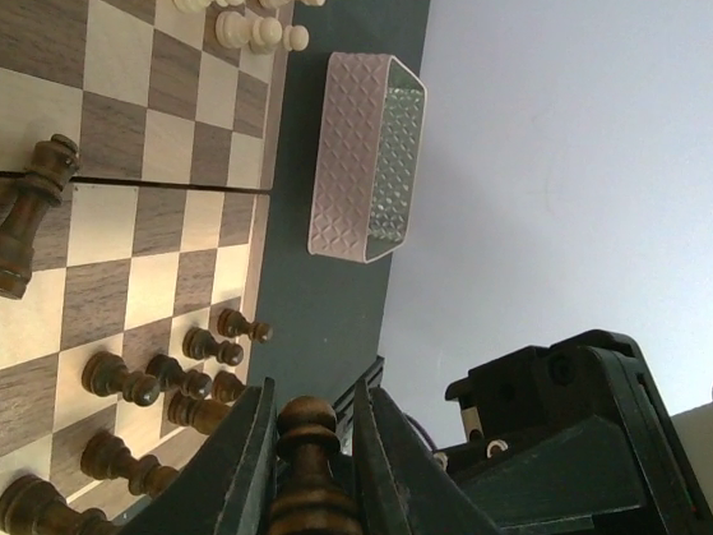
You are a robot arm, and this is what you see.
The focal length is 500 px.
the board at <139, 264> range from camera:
19.9 centimetres.
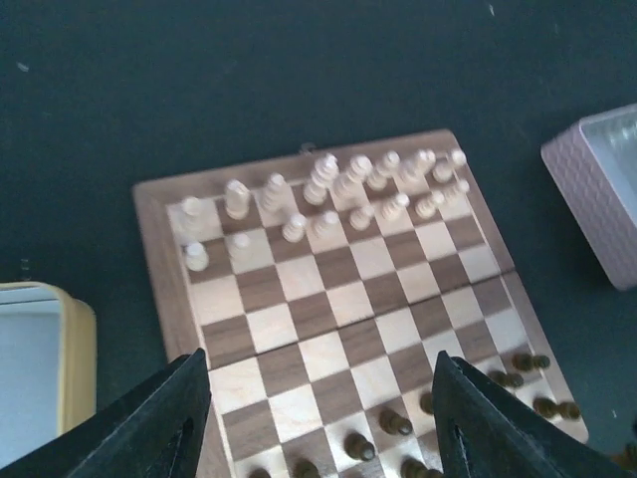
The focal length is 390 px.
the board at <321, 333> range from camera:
28.2 centimetres.
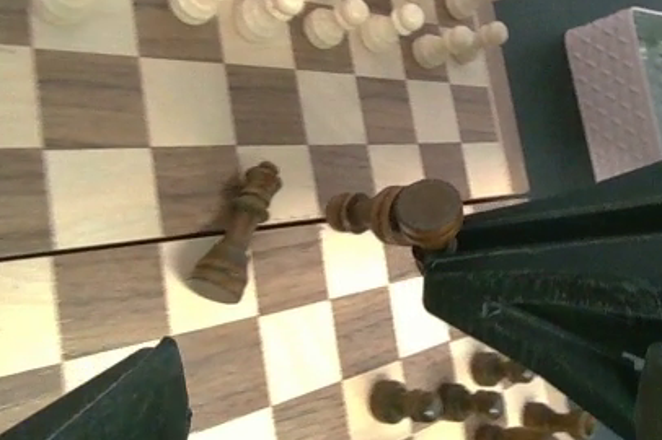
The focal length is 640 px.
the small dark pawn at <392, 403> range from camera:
23.5 centimetres.
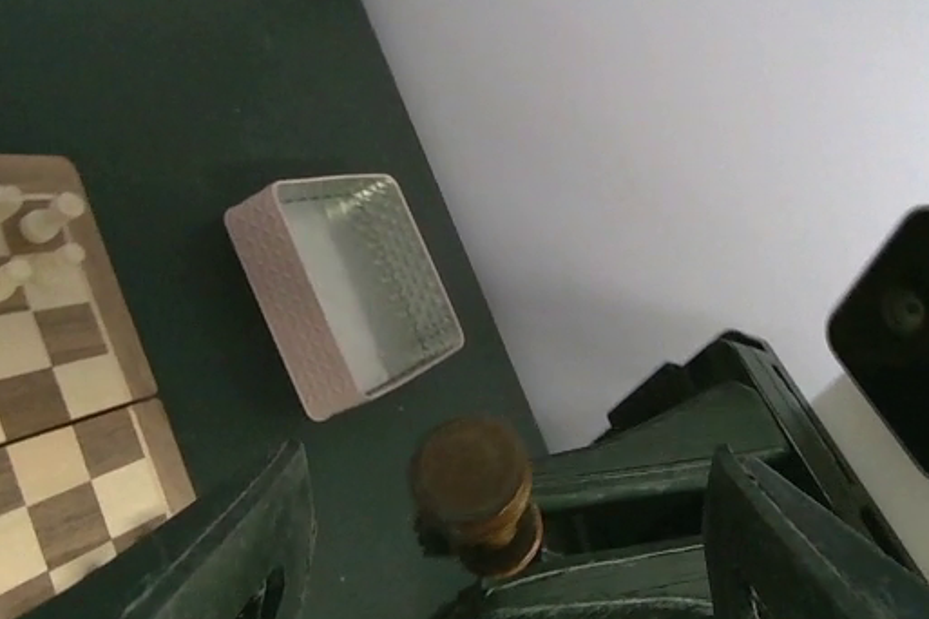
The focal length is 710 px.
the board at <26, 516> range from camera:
30.6 centimetres.
